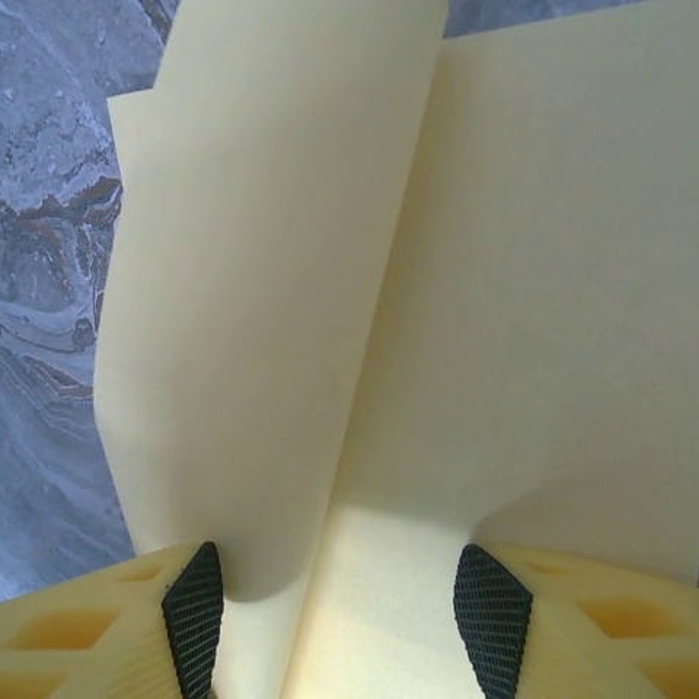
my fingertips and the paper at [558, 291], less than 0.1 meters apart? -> yes
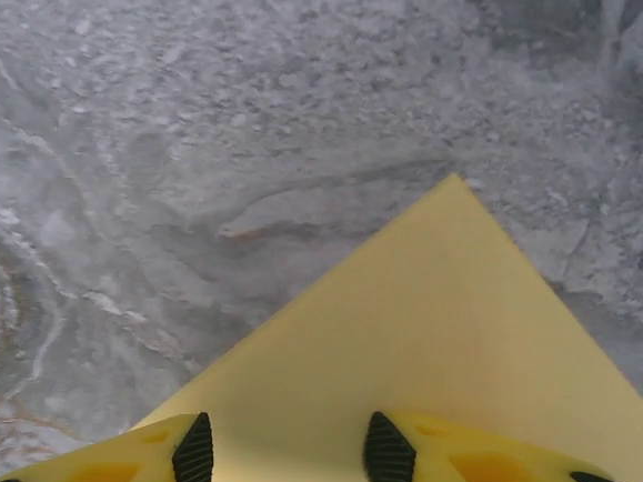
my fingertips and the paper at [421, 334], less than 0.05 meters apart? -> yes
